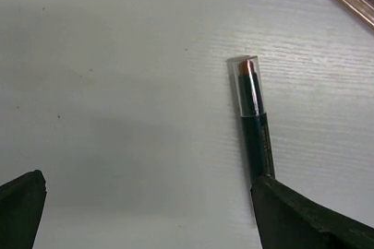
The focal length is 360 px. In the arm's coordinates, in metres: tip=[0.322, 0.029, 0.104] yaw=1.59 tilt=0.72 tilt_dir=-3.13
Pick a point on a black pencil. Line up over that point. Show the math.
Black pencil: pixel (253, 130)
Where the gripper would land: (153, 141)
Offset right in the picture ≈ 0.064 m
Offset up in the picture ≈ 0.009 m
Picture right, in the arm's axes = (cos(yaw), sin(yaw)) = (cos(1.59), sin(1.59)) = (-0.019, 1.000)
Picture up, in the arm's axes = (-sin(yaw), cos(yaw)) = (-1.000, -0.019)
Move = offset right × picture right + offset up × picture up = 0.064 × (-0.019, 1.000) + 0.009 × (-1.000, -0.019) = (-0.010, 0.064) m
Target = tip + move = (0.322, 0.029) + (-0.010, 0.064) = (0.312, 0.093) m
Length of the move = √((-0.010)² + 0.064²) = 0.065 m
Lined up to begin with (within 0.02 m)? 0.065 ≥ 0.02, so no
